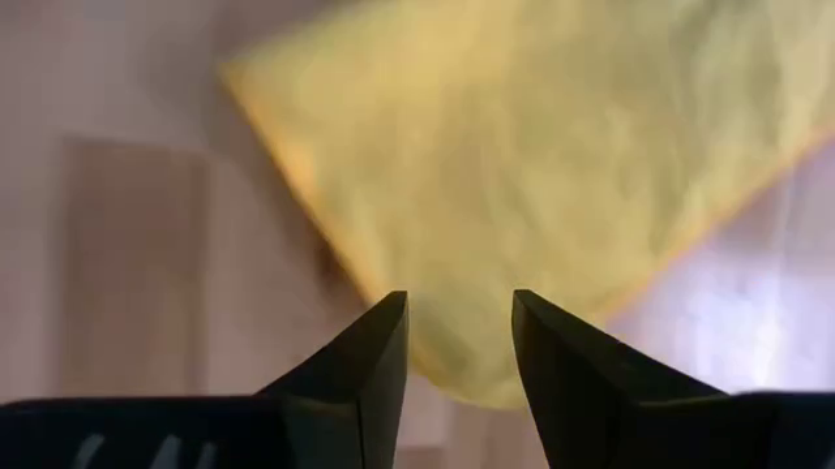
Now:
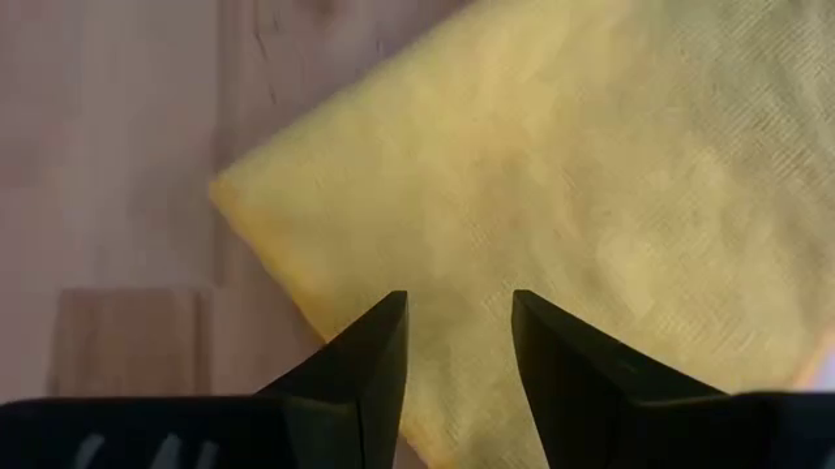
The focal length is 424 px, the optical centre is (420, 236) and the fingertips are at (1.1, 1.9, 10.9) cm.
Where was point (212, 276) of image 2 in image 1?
[208, 143]
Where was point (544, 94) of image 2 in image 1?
[508, 37]
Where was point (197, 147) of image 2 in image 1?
[202, 26]
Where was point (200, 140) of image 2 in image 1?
[205, 19]
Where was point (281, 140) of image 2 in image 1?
[289, 37]
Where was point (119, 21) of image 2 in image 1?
out of view
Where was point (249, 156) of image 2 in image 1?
[260, 47]
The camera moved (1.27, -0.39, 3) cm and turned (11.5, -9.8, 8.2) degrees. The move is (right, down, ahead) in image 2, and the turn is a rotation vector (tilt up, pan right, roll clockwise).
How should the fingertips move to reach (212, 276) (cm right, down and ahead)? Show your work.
Match in image 1: (208, 143)
Lens distortion: small
With the camera's turn undone = (208, 143) rotated by (-11.5, 9.8, -8.2) degrees = (291, 256)
Disparity in x = 291 - 212 = 79 px
Pixels from centre = 291 - 420 = -129 px
Depth = (focal length · move right - pixels from centre · move ahead) / disparity = (424 · 1.27 - (-129) · 3) / 79 = (538.48 - (-387)) / 79 = 925.48 / 79 = 11.7 cm
Right of the camera = (x - centre x) · depth / focal length = (212 - 420) · 11.7 / 424 = -5.7 cm
Down from the camera = (y - centre y) · depth / focal length = (276 - 236) · 11.7 / 424 = 1.1 cm
Offset = (right, down, depth) - fingertips = (-5.7, 1.1, 11.7) - (1.1, 1.9, 10.9) = (-6.8, -0.8, 0.8) cm
Between the fingers? no
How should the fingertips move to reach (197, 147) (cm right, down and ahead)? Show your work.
Match in image 1: (202, 26)
Lens distortion: small
With the camera's turn undone = (202, 26) rotated by (-11.5, 9.8, -8.2) degrees = (280, 157)
Disparity in x = 280 - 197 = 83 px
Pixels from centre = 280 - 420 = -140 px
Depth = (focal length · move right - pixels from centre · move ahead) / disparity = (424 · 1.27 - (-140) · 3) / 83 = (538.48 - (-420)) / 83 = 958.48 / 83 = 11.5 cm
Right of the camera = (x - centre x) · depth / focal length = (197 - 420) · 11.5 / 424 = -6.0 cm
Down from the camera = (y - centre y) · depth / focal length = (147 - 236) · 11.5 / 424 = -2.4 cm
Offset = (right, down, depth) - fingertips = (-6.0, -2.4, 11.5) - (1.1, 1.9, 10.9) = (-7.1, -4.3, 0.6) cm
Between the fingers? no
